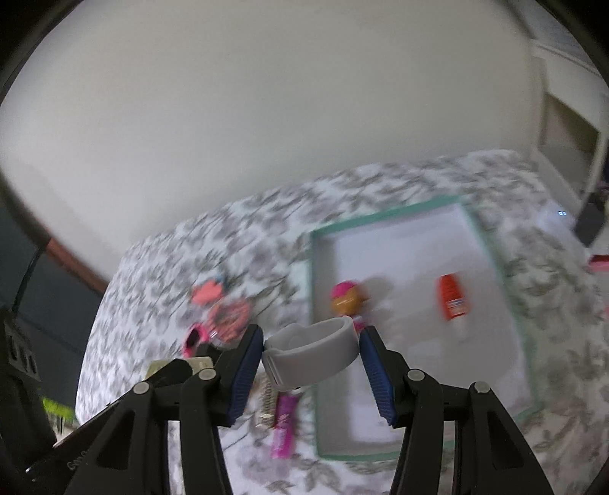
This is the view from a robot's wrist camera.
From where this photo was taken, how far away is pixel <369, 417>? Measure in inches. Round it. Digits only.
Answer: 8
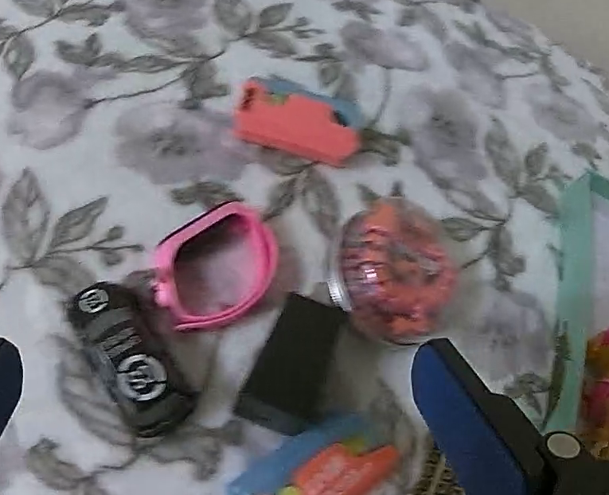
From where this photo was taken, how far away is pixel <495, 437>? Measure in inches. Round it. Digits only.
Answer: 3
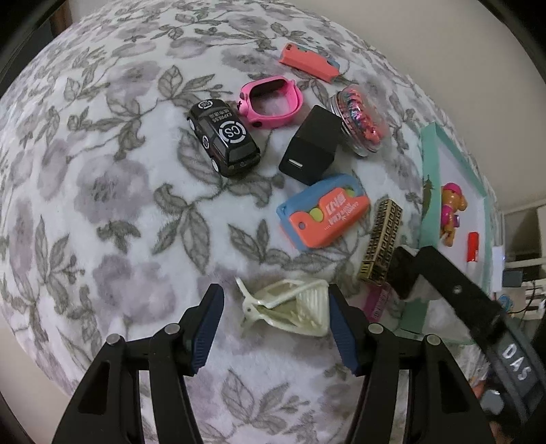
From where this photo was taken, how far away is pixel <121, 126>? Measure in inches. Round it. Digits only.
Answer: 5
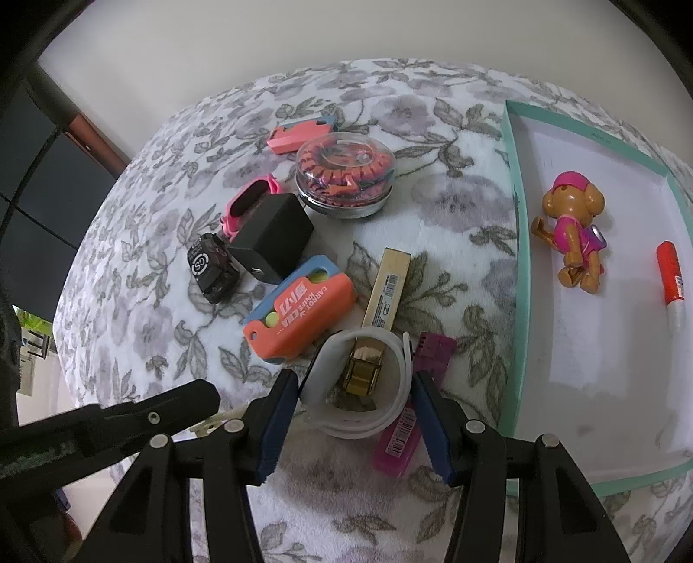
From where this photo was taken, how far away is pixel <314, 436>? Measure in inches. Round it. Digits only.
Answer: 6
